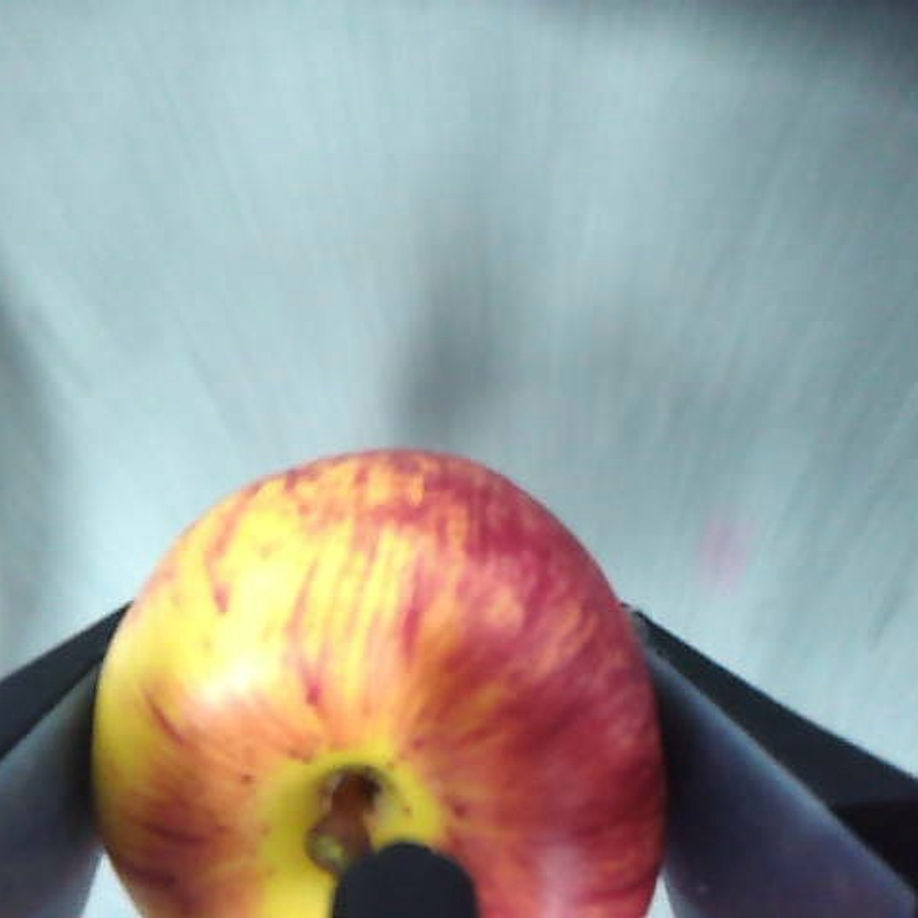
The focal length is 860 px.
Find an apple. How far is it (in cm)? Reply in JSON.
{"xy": [375, 655], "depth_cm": 8.4}
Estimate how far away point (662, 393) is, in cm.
20.4
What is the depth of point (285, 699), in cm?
8.3
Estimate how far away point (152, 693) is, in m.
0.09
